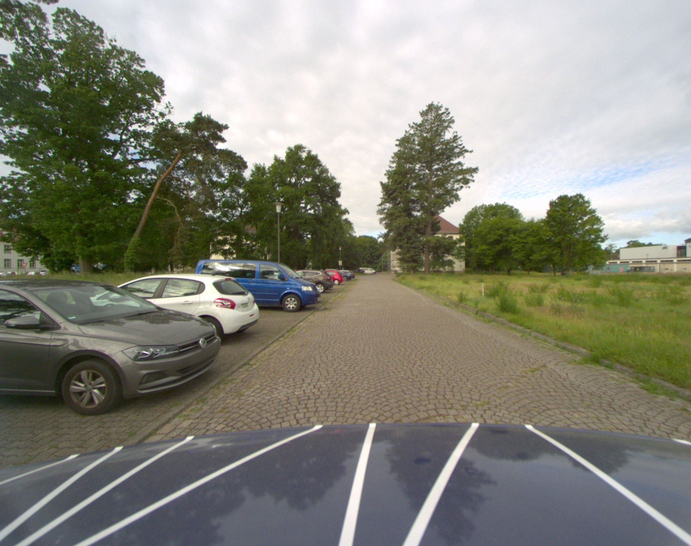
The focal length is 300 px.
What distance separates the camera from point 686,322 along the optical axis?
746cm

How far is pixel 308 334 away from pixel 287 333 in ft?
1.88

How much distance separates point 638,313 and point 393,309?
8.57 meters

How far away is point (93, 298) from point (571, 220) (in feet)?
150

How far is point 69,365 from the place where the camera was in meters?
3.55

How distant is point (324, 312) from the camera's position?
12798 mm

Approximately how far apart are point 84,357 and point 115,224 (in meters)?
43.0

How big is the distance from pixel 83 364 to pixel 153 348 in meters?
0.61

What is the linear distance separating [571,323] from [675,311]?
5311 mm

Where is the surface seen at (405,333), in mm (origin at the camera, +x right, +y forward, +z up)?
(1591, 7768, -1566)

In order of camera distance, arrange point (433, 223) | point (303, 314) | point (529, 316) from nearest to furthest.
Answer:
1. point (529, 316)
2. point (303, 314)
3. point (433, 223)

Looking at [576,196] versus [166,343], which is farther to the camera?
[576,196]

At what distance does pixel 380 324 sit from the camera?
908cm

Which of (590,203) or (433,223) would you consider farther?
(433,223)

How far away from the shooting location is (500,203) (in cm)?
7276

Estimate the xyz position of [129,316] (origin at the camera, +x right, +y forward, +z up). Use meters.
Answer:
(-3.13, 4.81, -0.65)

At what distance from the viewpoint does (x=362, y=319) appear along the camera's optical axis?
10.1 metres

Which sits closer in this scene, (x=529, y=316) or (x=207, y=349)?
(x=207, y=349)

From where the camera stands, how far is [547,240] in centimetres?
4095

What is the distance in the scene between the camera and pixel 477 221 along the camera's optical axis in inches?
2779

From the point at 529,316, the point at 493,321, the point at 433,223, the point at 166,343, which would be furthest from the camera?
the point at 433,223

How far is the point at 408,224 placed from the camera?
50.3 meters

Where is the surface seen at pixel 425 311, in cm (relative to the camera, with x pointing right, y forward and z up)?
(324, 1173, -154)
